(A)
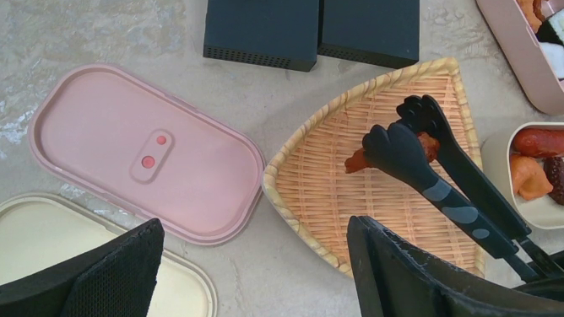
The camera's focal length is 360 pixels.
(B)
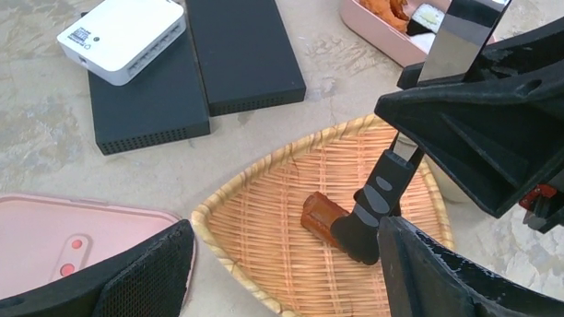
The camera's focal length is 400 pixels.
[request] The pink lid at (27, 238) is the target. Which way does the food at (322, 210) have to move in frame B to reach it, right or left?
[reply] Left.
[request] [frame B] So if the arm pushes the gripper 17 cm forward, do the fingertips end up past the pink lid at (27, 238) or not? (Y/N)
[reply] Y.
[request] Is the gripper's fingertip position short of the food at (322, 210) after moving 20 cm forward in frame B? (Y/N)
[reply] N.
